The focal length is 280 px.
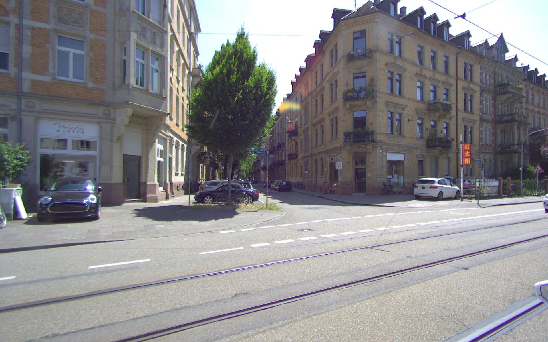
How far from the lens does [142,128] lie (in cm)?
1654

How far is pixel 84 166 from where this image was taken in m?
14.4

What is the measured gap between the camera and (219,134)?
1426cm

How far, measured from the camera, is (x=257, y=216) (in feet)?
35.4

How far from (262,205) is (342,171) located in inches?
551

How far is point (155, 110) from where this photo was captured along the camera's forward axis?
53.5 ft

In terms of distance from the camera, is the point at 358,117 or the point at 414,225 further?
the point at 358,117

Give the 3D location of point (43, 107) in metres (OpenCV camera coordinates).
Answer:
(-10.86, -2.96, 13.12)

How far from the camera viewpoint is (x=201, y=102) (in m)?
14.1

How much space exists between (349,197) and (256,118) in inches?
363

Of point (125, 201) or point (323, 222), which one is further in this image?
point (125, 201)

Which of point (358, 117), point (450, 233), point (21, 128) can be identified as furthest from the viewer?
point (358, 117)

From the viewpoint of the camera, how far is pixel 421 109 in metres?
28.6

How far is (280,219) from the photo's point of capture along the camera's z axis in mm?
9891

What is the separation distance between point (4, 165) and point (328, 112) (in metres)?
25.2

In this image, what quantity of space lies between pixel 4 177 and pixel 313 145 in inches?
1156

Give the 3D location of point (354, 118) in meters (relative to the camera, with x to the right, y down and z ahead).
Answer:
(8.83, -5.93, 31.67)

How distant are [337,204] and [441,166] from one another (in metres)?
21.9

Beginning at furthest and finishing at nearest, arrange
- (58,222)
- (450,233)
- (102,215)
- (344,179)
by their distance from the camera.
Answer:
(344,179) → (102,215) → (58,222) → (450,233)

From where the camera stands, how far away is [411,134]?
27.7 meters

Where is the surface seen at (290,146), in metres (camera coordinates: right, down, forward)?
(2.63, -4.63, 49.98)

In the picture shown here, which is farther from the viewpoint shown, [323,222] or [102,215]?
[102,215]

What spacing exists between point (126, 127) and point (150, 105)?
6.15 ft
